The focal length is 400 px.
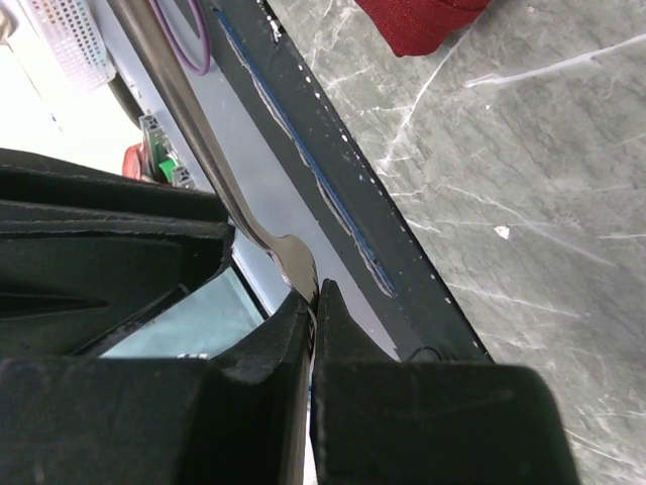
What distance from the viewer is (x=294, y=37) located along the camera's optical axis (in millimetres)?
287

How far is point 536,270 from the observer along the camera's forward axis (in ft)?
0.70

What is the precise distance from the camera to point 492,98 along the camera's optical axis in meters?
0.19

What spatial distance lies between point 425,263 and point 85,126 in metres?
2.38

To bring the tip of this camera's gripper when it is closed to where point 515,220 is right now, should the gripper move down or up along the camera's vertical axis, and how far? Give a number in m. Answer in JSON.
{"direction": "up", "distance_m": 0.029}

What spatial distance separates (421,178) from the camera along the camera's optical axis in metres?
0.25

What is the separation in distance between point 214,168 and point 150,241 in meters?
0.02

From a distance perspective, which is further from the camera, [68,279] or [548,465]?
[68,279]

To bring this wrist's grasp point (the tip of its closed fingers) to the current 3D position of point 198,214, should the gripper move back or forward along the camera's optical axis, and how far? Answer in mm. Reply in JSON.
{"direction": "back", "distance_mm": 24}

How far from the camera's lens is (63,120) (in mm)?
2229

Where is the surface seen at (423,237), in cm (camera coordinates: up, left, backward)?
(0.2, -6.5, -28.0)

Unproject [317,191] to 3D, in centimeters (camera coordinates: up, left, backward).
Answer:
(4.5, 1.2, -36.4)

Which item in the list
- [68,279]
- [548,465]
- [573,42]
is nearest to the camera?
[548,465]

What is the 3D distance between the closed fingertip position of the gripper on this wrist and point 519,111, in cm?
12.2

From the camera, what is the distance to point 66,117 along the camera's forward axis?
2.21m

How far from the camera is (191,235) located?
0.325ft

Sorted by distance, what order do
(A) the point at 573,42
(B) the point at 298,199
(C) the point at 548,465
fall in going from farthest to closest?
1. (B) the point at 298,199
2. (A) the point at 573,42
3. (C) the point at 548,465

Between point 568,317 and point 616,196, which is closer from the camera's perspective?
point 616,196

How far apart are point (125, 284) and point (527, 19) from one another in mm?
174

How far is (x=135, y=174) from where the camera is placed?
0.93 meters

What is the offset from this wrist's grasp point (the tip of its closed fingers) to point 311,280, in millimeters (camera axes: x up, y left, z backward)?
(5, 1, 19)

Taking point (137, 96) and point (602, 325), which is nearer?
point (602, 325)

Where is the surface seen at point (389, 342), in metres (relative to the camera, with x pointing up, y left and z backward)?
(-0.103, -0.059, -0.401)

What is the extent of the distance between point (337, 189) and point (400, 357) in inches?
7.10

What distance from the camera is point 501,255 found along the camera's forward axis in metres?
0.23

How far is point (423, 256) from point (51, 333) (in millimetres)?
236

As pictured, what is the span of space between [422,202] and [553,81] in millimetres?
114
